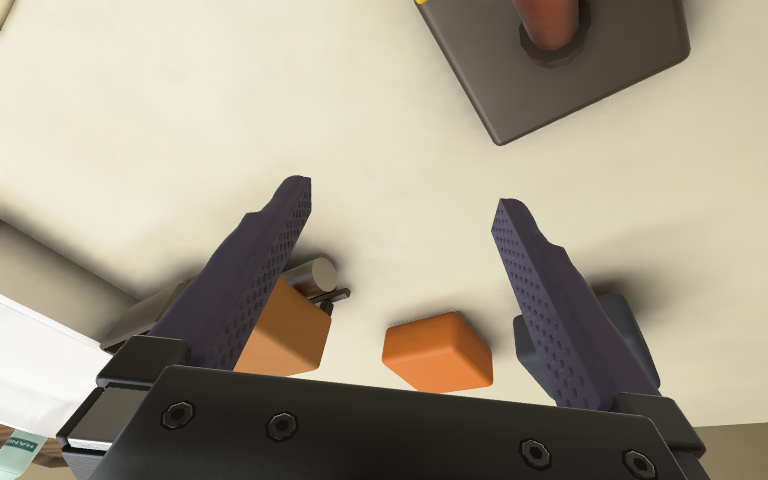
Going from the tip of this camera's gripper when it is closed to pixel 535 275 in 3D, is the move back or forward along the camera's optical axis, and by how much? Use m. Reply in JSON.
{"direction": "back", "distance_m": 0.051}

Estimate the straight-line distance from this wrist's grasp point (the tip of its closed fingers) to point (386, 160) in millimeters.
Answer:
138

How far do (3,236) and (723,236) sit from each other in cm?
70.3

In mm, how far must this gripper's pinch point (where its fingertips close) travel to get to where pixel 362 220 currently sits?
182

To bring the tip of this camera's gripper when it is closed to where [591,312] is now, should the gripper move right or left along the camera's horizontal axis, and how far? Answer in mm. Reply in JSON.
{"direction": "right", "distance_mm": 47}

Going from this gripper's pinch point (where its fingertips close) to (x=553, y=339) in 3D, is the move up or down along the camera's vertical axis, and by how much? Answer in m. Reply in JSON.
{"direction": "down", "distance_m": 0.042}

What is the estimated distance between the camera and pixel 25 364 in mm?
756

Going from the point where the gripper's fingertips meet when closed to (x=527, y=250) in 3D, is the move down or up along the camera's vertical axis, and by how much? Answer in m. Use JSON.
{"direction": "down", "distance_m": 0.019}

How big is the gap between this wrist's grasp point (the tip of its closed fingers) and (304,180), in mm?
44

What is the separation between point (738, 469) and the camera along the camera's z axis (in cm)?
104.1

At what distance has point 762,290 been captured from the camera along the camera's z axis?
1.114 feet

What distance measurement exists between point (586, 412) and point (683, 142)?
27.1cm

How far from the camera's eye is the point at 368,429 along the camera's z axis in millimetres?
56

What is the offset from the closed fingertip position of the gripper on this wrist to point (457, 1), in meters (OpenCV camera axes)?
(0.029, -0.107, 0.027)

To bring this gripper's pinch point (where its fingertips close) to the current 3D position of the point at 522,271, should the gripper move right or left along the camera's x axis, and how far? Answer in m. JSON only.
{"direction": "right", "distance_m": 0.037}

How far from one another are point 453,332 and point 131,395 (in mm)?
366

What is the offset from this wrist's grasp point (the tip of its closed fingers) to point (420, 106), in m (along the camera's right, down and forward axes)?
(0.017, -0.076, 0.094)

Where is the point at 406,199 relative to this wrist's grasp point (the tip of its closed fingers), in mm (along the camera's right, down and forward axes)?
(11, -19, 155)

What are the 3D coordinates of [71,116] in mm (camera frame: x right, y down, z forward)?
(-255, -101, 310)

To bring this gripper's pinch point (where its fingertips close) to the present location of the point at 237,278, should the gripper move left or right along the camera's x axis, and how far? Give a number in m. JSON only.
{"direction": "left", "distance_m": 0.047}
